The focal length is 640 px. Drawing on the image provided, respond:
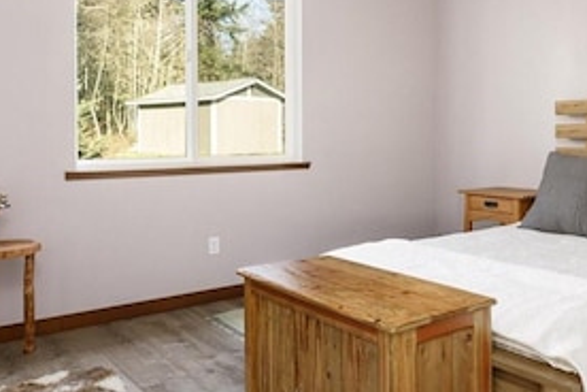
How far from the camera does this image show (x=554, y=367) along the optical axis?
1.76 metres

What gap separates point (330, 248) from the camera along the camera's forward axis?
15.4ft

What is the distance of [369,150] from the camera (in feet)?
15.7

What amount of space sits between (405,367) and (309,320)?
0.45 m

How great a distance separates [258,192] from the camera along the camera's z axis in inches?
172

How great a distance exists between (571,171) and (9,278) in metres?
3.06

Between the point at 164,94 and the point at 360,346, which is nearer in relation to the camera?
the point at 360,346

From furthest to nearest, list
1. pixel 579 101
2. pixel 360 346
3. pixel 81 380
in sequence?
1. pixel 579 101
2. pixel 81 380
3. pixel 360 346

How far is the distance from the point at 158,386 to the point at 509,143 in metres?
2.85

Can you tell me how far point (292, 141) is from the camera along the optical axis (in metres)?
4.57

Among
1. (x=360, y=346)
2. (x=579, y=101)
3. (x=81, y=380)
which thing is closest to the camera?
(x=360, y=346)

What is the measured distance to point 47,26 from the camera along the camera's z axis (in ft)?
11.9

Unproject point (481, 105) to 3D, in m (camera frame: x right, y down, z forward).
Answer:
(1.44, -0.69, 4.67)

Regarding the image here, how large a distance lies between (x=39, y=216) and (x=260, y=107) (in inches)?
59.4

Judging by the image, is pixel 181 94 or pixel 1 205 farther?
pixel 181 94

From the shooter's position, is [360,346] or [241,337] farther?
[241,337]

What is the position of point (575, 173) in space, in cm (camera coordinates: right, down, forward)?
(156, -12, 333)

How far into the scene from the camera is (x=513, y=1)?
14.2ft

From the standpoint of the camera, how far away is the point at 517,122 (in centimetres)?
438

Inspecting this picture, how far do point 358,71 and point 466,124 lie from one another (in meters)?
0.96

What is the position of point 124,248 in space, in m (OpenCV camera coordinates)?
(-0.95, 0.28, 3.97)

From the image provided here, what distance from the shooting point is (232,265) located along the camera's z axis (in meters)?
4.36

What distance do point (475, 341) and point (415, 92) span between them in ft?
11.2
